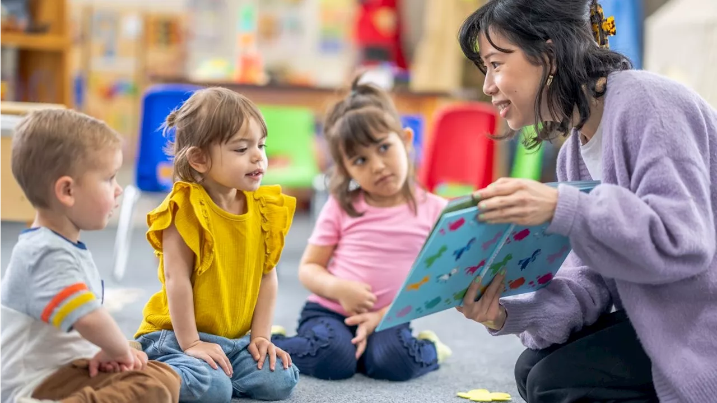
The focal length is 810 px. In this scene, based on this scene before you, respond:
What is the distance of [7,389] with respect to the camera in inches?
39.6

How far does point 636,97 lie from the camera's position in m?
1.09

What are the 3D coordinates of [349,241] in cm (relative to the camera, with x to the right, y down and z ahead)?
(-2, 8, 170)

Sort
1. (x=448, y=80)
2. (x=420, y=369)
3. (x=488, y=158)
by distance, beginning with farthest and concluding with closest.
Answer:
(x=448, y=80)
(x=488, y=158)
(x=420, y=369)

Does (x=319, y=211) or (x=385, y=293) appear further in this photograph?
(x=319, y=211)

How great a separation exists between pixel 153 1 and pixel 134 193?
7.61 ft

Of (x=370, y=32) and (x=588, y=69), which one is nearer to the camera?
(x=588, y=69)

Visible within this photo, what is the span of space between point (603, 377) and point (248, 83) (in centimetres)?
230

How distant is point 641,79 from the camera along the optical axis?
3.66ft

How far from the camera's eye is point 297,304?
2.22 m

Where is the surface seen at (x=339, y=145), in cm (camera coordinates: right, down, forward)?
(-4, -12, 171)

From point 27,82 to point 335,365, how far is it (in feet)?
5.80

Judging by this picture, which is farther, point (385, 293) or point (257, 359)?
point (385, 293)

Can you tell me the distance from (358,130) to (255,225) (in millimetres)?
419

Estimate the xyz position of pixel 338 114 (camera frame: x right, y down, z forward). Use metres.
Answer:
(-0.04, -0.19, 1.76)

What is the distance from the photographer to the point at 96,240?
126 inches

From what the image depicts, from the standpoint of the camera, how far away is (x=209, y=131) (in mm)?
1270

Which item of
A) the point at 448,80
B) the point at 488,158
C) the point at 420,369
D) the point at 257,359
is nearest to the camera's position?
the point at 257,359

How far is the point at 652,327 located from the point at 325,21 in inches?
136

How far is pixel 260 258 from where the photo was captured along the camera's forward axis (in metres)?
1.35

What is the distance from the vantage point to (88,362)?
41.4 inches

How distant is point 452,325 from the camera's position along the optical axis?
2090 millimetres

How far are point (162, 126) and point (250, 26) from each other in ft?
8.29
